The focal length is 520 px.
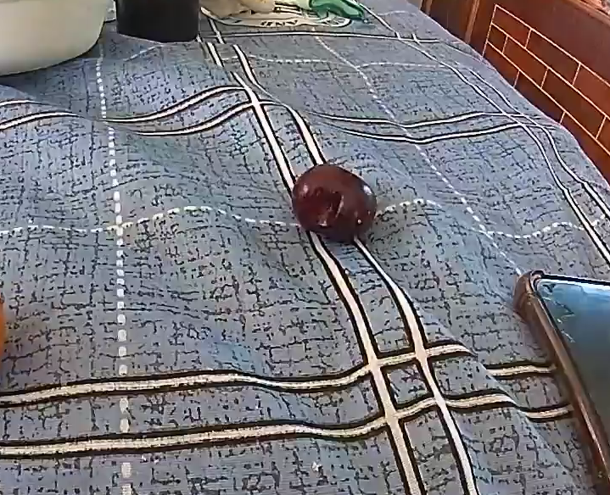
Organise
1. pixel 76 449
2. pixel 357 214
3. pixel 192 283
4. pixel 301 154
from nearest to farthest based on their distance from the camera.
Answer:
pixel 76 449 → pixel 192 283 → pixel 357 214 → pixel 301 154

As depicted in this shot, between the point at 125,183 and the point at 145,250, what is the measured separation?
0.108ft

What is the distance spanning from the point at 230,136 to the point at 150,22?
150 millimetres

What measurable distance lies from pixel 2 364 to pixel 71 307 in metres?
0.026

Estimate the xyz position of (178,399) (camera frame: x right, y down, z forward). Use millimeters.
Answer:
(-31, 38, 123)

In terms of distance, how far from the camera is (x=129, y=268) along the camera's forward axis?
0.158 metres

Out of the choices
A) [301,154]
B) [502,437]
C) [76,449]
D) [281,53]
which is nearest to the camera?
[76,449]

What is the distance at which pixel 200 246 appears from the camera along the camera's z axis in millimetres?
167

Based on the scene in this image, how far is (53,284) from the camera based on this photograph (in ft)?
0.472

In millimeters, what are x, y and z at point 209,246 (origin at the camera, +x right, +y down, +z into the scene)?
(-31, -1, 167)

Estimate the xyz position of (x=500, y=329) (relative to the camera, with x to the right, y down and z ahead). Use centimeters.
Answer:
(6.6, 2.3, 16.5)

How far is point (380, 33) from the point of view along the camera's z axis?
39.9 centimetres

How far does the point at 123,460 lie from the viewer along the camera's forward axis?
108 mm

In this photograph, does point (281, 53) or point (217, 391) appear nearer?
point (217, 391)

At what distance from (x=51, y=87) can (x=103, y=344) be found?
0.575 feet

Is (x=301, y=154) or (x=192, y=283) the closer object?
(x=192, y=283)

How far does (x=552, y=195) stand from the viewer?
23.9 cm

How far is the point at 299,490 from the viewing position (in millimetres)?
112

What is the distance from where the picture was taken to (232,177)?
20.5 centimetres

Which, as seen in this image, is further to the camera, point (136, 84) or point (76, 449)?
point (136, 84)

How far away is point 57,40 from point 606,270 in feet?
0.944

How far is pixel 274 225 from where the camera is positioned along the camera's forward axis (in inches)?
7.26

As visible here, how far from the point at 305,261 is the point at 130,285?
5.7 centimetres
